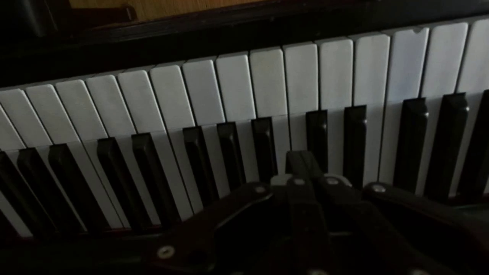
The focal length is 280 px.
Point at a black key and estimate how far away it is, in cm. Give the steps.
Location: (109, 154)
Edges: (113, 188), (132, 180)
Size in the image = sqrt((132 - 113)**2 + (188 - 180)**2) = 21 px
Actual size ~ 1.6 cm
Distance = focal length * actual size / size in the image = 280 * 1.6 / 21 = 21.3 cm
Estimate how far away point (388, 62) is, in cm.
18.8
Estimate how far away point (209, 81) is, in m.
0.197
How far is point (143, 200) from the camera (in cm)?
25.0
